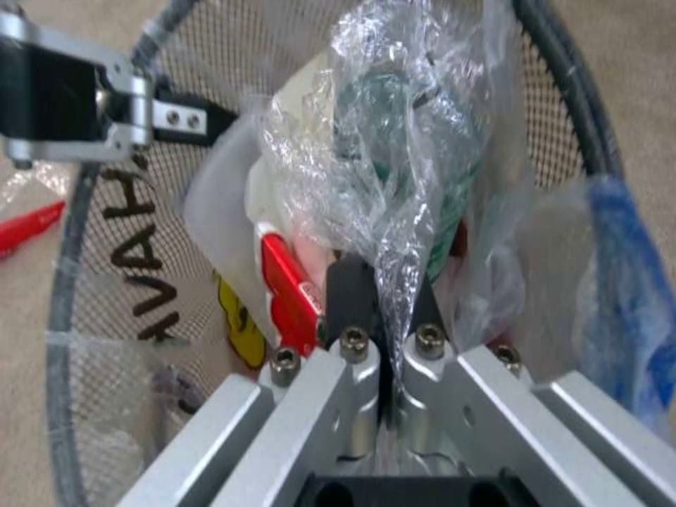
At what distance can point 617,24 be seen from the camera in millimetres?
795

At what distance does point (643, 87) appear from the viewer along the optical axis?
2.305 feet

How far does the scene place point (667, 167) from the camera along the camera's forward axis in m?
0.62

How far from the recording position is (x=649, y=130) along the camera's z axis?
648 mm

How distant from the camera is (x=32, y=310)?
1.946 feet

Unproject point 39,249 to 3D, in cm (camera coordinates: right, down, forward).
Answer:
(-54.1, -0.8, 62.1)

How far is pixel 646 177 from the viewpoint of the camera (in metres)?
0.61

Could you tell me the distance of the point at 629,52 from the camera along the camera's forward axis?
0.75 metres

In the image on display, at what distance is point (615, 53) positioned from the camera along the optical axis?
29.79 inches
